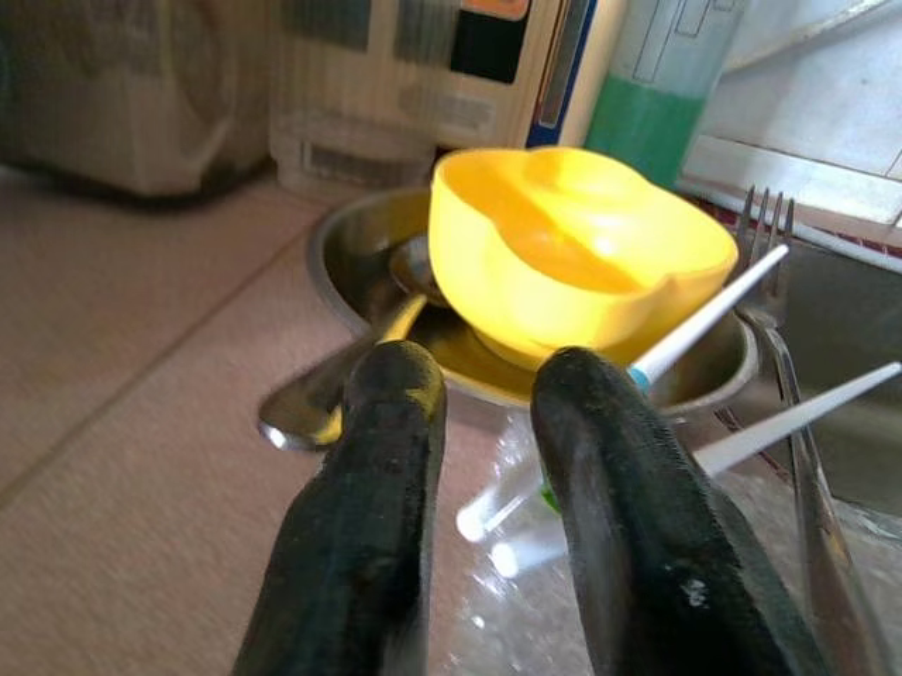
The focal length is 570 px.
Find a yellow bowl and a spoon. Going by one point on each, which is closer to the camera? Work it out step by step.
Yellow bowl: pixel (558, 249), depth ≈ 24.8 cm
Spoon: pixel (302, 411), depth ≈ 12.5 cm
Compare the depths: 12.5 < 24.8
Closer to the camera: spoon
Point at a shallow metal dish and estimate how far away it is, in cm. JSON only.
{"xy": [353, 242], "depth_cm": 22.6}
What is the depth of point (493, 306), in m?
0.17
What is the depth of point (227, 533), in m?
0.14
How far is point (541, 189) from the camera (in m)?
0.25
